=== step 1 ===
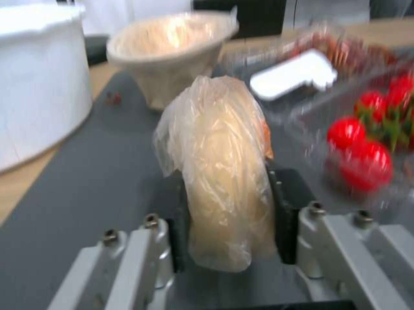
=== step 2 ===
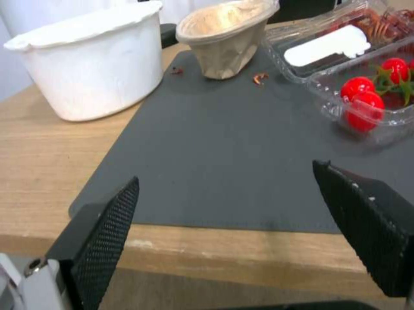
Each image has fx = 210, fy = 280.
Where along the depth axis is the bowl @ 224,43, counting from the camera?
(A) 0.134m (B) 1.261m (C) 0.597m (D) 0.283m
D
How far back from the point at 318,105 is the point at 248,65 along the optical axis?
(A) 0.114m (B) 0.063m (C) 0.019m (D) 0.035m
A
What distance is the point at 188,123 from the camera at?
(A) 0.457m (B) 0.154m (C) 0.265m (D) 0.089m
C
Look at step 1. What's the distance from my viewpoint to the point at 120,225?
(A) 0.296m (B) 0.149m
B
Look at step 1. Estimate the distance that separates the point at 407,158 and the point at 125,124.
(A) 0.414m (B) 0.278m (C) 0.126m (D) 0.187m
B
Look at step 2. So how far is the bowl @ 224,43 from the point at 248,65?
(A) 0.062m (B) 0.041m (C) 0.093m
C
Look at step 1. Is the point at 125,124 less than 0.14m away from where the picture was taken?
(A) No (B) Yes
A
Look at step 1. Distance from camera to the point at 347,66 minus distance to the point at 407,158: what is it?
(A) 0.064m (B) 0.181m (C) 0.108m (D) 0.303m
C
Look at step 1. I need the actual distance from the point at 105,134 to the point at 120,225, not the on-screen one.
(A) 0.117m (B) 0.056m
A
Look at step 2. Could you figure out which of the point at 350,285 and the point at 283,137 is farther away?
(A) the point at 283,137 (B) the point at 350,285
A
